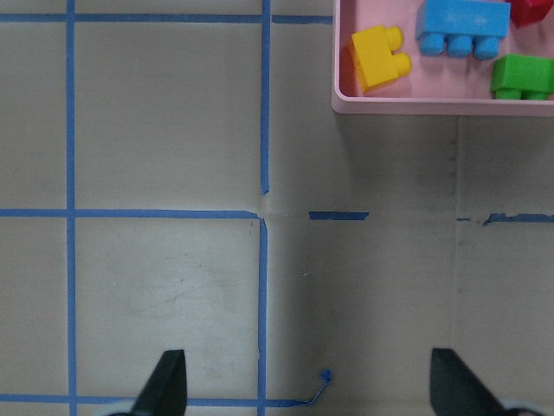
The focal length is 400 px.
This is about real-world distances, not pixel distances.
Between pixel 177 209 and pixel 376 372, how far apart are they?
322mm

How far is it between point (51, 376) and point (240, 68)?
0.455 meters

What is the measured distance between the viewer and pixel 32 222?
50.0cm

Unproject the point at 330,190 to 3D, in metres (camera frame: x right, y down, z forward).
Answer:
(0.063, -0.024, 0.495)

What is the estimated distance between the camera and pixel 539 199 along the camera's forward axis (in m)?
0.493

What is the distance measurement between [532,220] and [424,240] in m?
0.135

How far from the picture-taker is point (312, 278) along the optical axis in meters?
0.500

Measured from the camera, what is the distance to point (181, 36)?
489 mm

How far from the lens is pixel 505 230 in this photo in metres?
0.495

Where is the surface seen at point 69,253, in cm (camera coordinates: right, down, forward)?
(-26.2, 5.5, 50.2)

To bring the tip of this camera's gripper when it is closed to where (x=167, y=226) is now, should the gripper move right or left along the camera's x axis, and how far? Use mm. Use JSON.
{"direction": "left", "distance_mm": 151}

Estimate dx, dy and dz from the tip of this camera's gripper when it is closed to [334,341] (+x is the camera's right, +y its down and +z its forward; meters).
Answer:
(0.057, 0.107, 0.343)

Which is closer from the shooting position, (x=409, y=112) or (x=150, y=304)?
(x=409, y=112)

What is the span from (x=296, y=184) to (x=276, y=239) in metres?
0.073

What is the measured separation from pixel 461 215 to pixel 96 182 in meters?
0.454

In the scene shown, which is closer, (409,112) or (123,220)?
(409,112)

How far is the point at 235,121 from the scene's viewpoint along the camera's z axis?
49.3 centimetres

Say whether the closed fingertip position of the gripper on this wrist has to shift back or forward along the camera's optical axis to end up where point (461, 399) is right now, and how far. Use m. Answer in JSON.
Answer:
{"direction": "back", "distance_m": 0.040}

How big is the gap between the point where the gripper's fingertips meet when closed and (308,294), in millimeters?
345

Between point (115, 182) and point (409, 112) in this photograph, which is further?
point (115, 182)

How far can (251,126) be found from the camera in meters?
0.493

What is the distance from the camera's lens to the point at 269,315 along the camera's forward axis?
1.649 ft

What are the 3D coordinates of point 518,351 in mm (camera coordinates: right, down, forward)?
(299, 177, 501)

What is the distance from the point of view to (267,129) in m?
0.493

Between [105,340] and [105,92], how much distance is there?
30.9 centimetres
